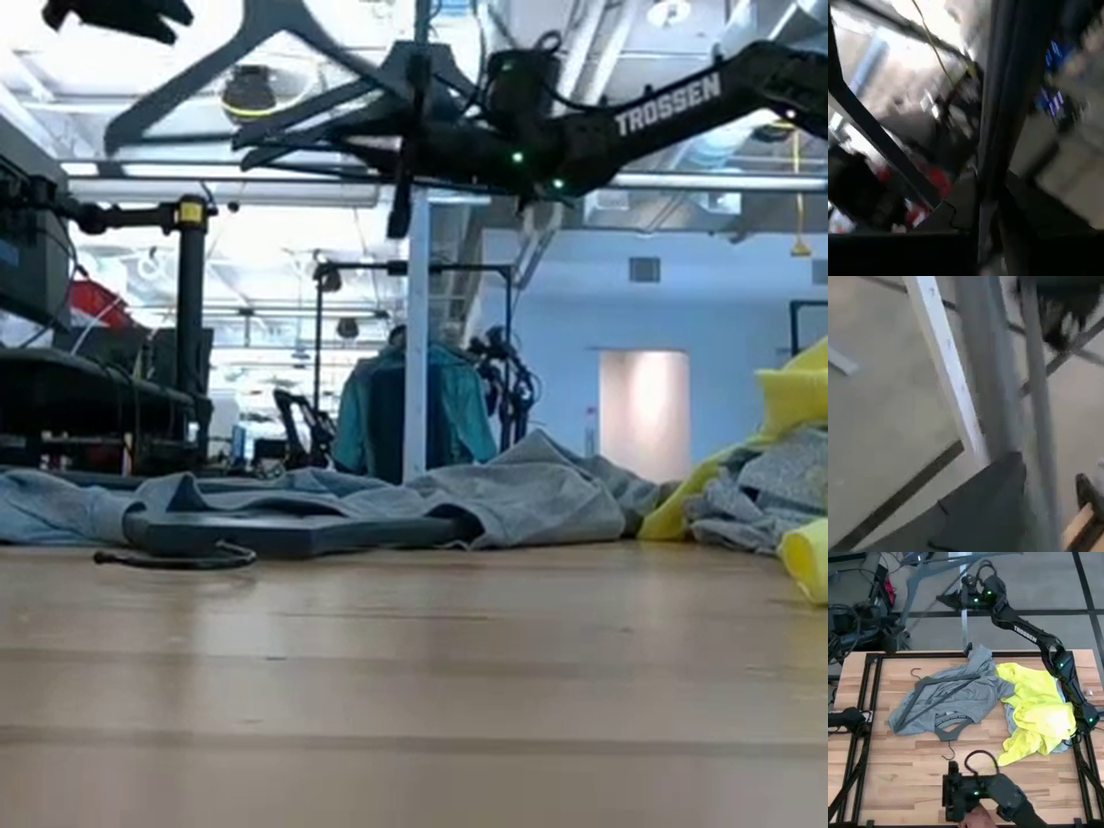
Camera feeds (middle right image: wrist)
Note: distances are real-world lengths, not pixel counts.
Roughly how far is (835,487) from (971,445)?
4.368 feet

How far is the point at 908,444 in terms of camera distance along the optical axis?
196.2 centimetres

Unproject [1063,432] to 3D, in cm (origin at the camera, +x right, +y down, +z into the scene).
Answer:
(43.6, 8.5, 179.3)

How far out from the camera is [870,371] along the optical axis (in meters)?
2.48

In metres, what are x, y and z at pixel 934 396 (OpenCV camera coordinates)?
(-0.147, -0.092, 2.185)

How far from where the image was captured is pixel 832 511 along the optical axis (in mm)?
1776

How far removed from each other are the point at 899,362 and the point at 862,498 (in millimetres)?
961

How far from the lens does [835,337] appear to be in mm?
2866

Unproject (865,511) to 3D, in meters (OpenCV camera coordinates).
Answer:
(-0.373, 0.378, 1.732)

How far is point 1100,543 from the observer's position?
0.52 meters

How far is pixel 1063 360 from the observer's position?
2.18 meters

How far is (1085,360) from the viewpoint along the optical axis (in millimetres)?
2139

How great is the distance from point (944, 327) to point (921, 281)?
6.7cm

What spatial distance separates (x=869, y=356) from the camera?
102.71 inches

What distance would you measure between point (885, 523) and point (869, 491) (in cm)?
19.6

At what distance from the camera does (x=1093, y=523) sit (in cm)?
53.2
